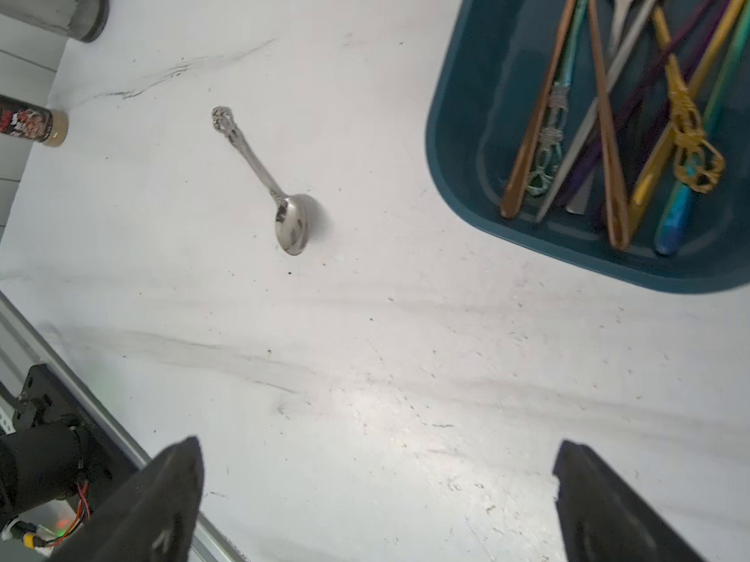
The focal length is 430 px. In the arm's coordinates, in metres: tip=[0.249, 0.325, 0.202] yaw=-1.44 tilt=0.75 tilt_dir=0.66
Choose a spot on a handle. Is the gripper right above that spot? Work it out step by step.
Handle: pixel (224, 122)
Going straight down, the gripper lands at: (509, 361)
Gap right in the picture ≈ -0.233 m
Gap up in the picture ≈ 0.176 m
Picture right, in the arm's axes = (cos(yaw), sin(yaw)) = (cos(-1.44), sin(-1.44)) = (0.130, -0.991)
Picture up, in the arm's axes = (-sin(yaw), cos(yaw)) = (0.991, 0.130)
Move = gap right × picture right + gap up × picture up = -0.233 × (0.130, -0.991) + 0.176 × (0.991, 0.130) = (0.144, 0.254) m
Target = tip + move = (0.249, 0.325) + (0.144, 0.254) = (0.393, 0.579) m
Distance to move = √(0.144² + 0.254²) = 0.292 m
Lined up (within 0.02 m)? 0.292 ≥ 0.02, so no
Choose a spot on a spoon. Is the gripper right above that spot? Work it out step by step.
Spoon: pixel (293, 206)
Going straight down, the gripper lands at: (509, 361)
Gap right in the picture ≈ -0.149 m
Gap up in the picture ≈ 0.097 m
Picture right, in the arm's axes = (cos(yaw), sin(yaw)) = (cos(-1.44), sin(-1.44)) = (0.130, -0.991)
Picture up, in the arm's axes = (-sin(yaw), cos(yaw)) = (0.991, 0.130)
Move = gap right × picture right + gap up × picture up = -0.149 × (0.130, -0.991) + 0.097 × (0.991, 0.130) = (0.077, 0.160) m
Target = tip + move = (0.249, 0.325) + (0.077, 0.160) = (0.326, 0.485) m
Distance to move = √(0.077² + 0.160²) = 0.178 m
Lined up (within 0.02 m)? 0.178 ≥ 0.02, so no
